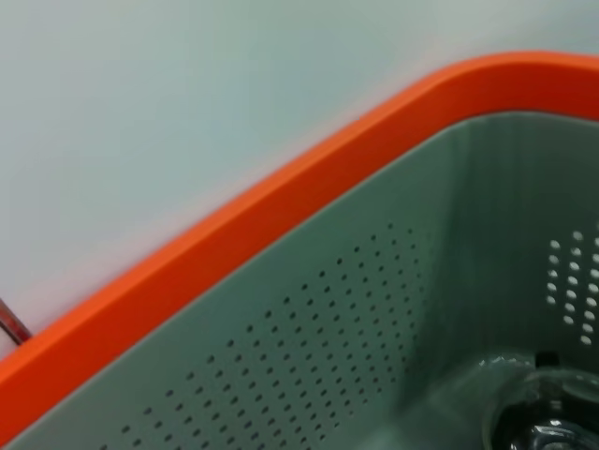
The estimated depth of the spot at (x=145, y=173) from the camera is 189 millimetres.
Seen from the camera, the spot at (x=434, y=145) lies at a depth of 248 millimetres.
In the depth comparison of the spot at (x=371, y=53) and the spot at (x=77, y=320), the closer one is the spot at (x=77, y=320).
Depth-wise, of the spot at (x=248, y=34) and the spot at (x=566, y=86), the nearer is the spot at (x=248, y=34).
